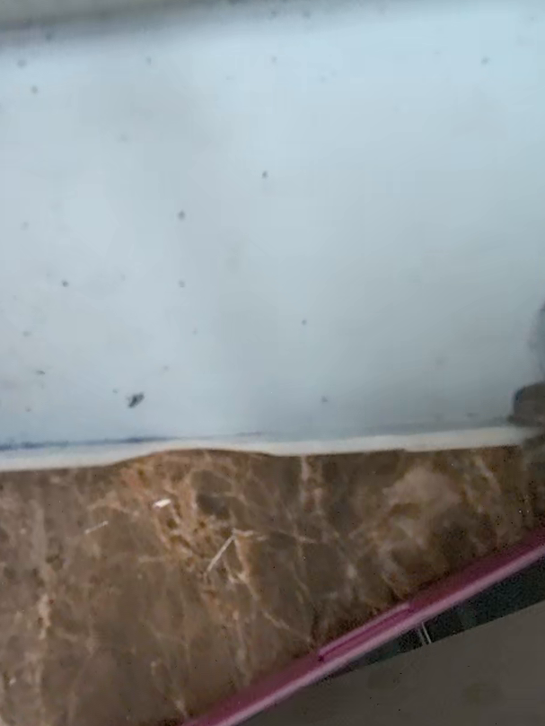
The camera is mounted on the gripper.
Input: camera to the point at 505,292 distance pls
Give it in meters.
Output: 0.102 meters from the camera.
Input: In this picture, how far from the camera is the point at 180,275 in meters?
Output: Close to 0.103 meters.
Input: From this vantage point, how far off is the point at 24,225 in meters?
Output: Its depth is about 0.103 meters.
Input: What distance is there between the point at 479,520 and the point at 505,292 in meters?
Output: Somewhere around 0.039 meters.
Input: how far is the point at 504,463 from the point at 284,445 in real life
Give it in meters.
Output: ~0.036 meters
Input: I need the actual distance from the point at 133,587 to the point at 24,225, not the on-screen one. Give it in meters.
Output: Best guess: 0.066 meters.
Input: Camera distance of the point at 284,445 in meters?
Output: Somewhere near 0.101 meters.
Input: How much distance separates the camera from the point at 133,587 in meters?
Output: Around 0.105 meters.
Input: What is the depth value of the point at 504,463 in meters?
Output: Looks like 0.106 meters.
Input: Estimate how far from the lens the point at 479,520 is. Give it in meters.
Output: 0.106 meters.
